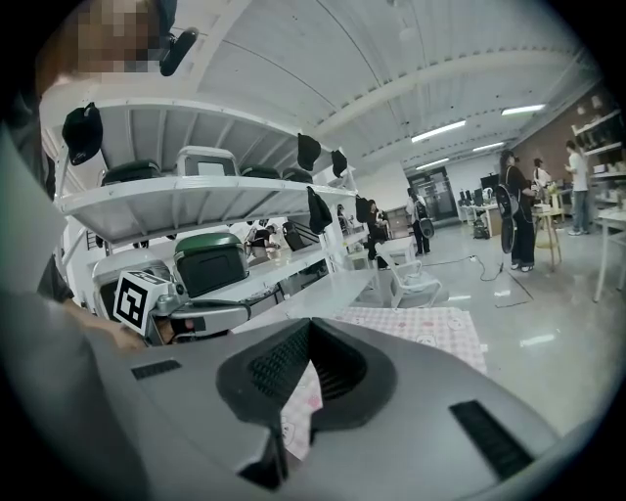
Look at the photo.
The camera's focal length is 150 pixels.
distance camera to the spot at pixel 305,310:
39.4 inches.
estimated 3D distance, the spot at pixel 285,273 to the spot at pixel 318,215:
14.9 inches.
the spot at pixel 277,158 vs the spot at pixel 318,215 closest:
The spot at pixel 318,215.
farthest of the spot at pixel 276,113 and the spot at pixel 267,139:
The spot at pixel 276,113.
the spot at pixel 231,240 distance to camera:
23.4 inches.
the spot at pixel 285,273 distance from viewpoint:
25.2 inches.
